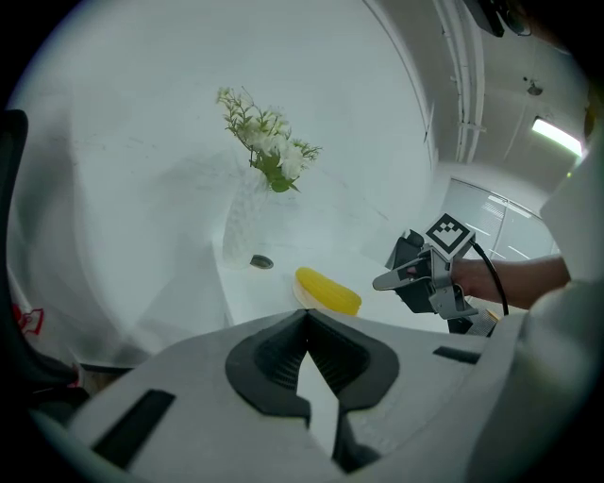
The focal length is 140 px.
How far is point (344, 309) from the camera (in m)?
0.25
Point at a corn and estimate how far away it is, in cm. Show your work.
Pixel: (327, 290)
Opposite edges: (294, 280), (356, 314)
Size in the image = sqrt((356 - 294)**2 + (314 - 280)**2) = 71 px
Real size ~ 14.6 cm
Depth = focal length * real size / size in the image = 140 * 14.6 / 71 = 28.8 cm
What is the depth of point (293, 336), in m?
0.08
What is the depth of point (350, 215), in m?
0.71
